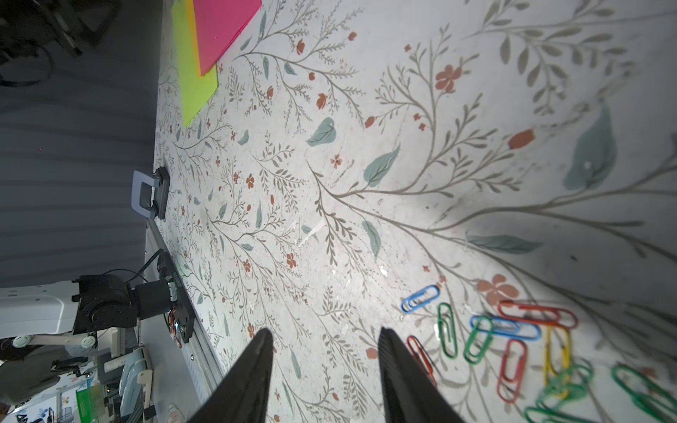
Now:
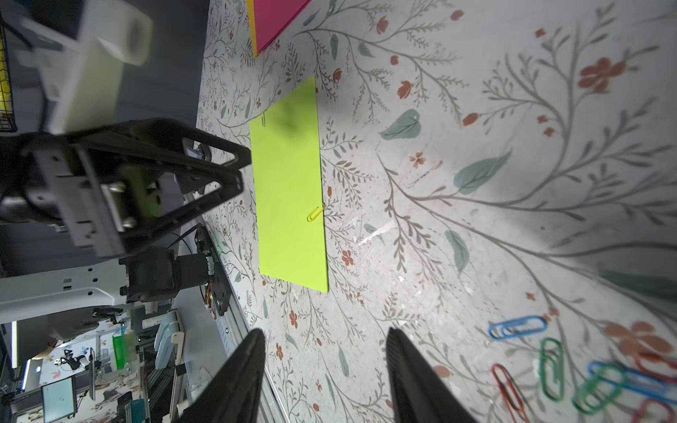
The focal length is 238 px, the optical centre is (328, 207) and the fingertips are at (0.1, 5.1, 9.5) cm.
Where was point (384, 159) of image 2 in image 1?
[312, 164]
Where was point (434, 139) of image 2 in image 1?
[346, 142]
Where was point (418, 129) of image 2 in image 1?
[334, 134]
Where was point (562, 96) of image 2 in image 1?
[427, 97]
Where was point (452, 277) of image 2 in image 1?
[371, 263]
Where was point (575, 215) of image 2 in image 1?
[446, 193]
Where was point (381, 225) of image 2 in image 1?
[314, 225]
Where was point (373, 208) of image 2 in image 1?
[307, 210]
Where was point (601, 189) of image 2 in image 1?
[460, 169]
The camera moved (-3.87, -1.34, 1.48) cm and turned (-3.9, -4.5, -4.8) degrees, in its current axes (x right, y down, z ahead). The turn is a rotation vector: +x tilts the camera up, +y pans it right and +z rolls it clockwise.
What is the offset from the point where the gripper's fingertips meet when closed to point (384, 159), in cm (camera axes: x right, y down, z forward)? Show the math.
In image 1: (312, 164)
Lens distortion: small
Corrected for the turn = (312, 164) rotated by (3.9, 4.5, 4.8) degrees = (335, 147)
Shift in x = 335 - 384 = -49 px
Pixels from centre = 335 - 328 = 7 px
Depth = (focal length * move right - pixels from centre * move ahead) / shift = (238 * (-3.87) - 7 * 1.48) / (-49) = (-921.06 - 10.36) / (-49) = -931.42 / (-49) = 19.0 cm
Right of the camera: about 4.5 cm
Down from the camera: about -3.6 cm
From the fingertips = (right, down, depth) - fingertips = (4.5, -3.6, 19.0) - (0.1, 5.1, 9.5) = (4.4, -8.7, 9.5) cm
Between the fingers? no
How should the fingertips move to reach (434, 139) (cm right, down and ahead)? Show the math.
In image 1: (346, 142)
Lens distortion: small
Corrected for the turn = (346, 142) rotated by (3.9, 4.5, 4.8) degrees = (372, 126)
Shift in x = 372 - 434 = -62 px
Pixels from centre = 372 - 328 = 44 px
Depth = (focal length * move right - pixels from centre * move ahead) / shift = (238 * (-3.87) - 44 * 1.48) / (-62) = (-921.06 - 65.12) / (-62) = -986.18 / (-62) = 15.9 cm
Right of the camera: about 7.2 cm
Down from the camera: about -4.3 cm
From the fingertips = (right, down, depth) - fingertips = (7.2, -4.3, 15.9) - (0.1, 5.1, 9.5) = (7.1, -9.4, 6.4) cm
Between the fingers? no
